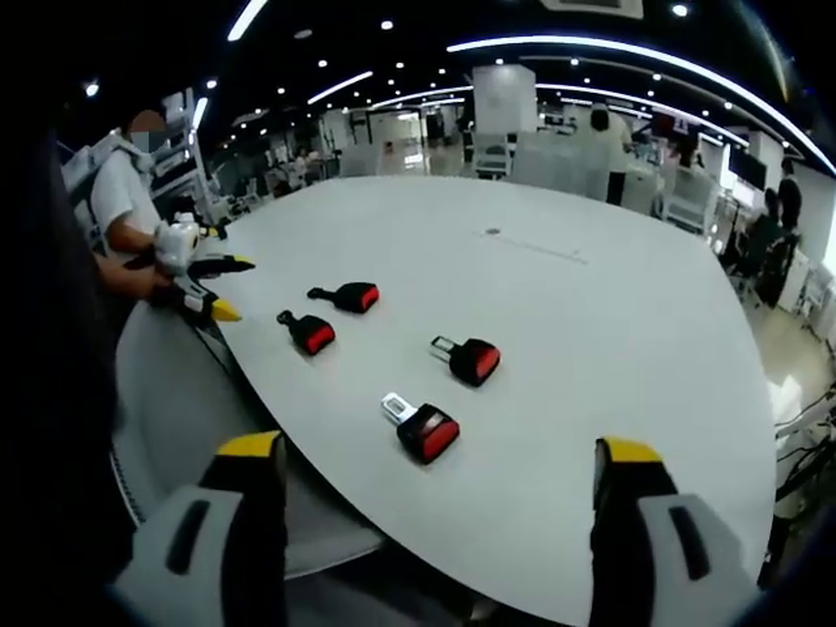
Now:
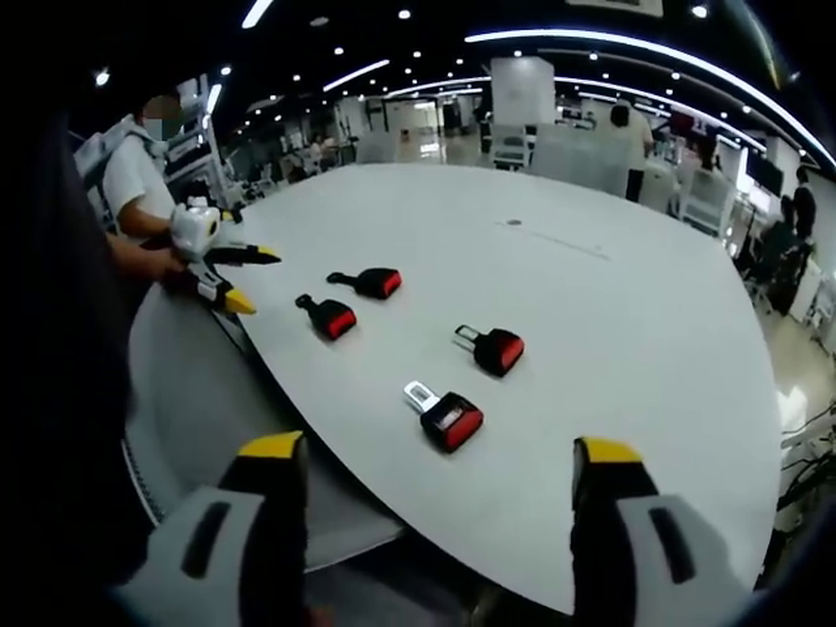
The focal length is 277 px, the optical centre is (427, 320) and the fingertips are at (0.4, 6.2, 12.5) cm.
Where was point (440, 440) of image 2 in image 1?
[417, 452]
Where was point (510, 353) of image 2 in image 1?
[485, 363]
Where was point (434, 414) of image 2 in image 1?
[410, 426]
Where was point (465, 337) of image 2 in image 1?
[441, 348]
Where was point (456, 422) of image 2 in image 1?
[432, 433]
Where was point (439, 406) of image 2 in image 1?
[415, 418]
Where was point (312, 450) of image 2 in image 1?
[292, 459]
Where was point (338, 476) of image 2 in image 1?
[318, 487]
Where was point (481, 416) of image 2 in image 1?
[457, 427]
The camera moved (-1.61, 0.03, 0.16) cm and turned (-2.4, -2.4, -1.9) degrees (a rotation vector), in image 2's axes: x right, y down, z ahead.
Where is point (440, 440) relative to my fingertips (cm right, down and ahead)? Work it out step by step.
In image 1: (417, 452)
Lens distortion: too large to triangulate
Estimated depth ≈ 24.7 cm
Right of the camera ≈ 1.2 cm
Down from the camera ≈ 11.6 cm
Offset = (right, down, depth) − fingertips = (1.2, 11.6, 24.7) − (0.4, 6.2, 12.5) = (0.8, 5.4, 12.2) cm
Between the fingers? no
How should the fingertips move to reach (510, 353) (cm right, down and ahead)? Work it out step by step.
In image 1: (485, 363)
Lens distortion: too large to triangulate
Estimated depth ≈ 30.5 cm
Right of the camera ≈ 9.4 cm
Down from the camera ≈ 3.8 cm
Offset = (right, down, depth) − fingertips = (9.4, 3.8, 30.5) − (0.4, 6.2, 12.5) = (9.0, -2.4, 18.0) cm
Between the fingers? no
